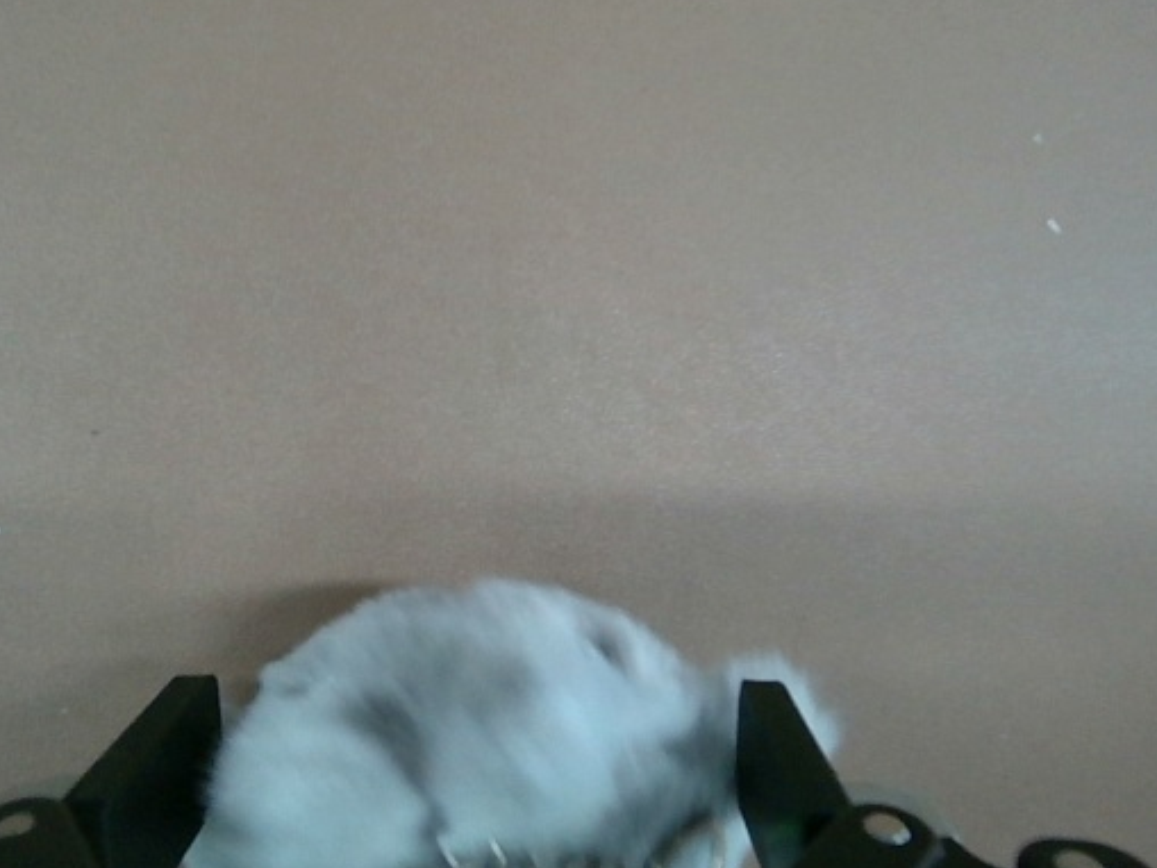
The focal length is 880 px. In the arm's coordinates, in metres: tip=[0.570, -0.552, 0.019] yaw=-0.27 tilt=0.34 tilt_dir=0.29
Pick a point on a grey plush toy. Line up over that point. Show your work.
Grey plush toy: pixel (489, 757)
Spot straight below the gripper: (479, 731)
Gap right in the picture ≈ -0.006 m
Gap up in the picture ≈ 0.006 m (as if seen from straight overhead; perspective puts the point's pixel below the landing spot)
Picture right, in the arm's axes = (cos(yaw), sin(yaw)) = (cos(-0.27), sin(-0.27)) = (0.964, -0.267)
Picture up, in the arm's axes = (-sin(yaw), cos(yaw)) = (0.267, 0.964)
Move = gap right × picture right + gap up × picture up = -0.006 × (0.964, -0.267) + 0.006 × (0.267, 0.964) = (-0.004, 0.007) m
New position = tip + move = (0.570, -0.552) + (-0.004, 0.007) = (0.566, -0.545) m
Length of the move = √((-0.004)² + 0.007²) = 0.008 m
Lined up to begin with (within 0.02 m)? 0.008 < 0.02, so yes
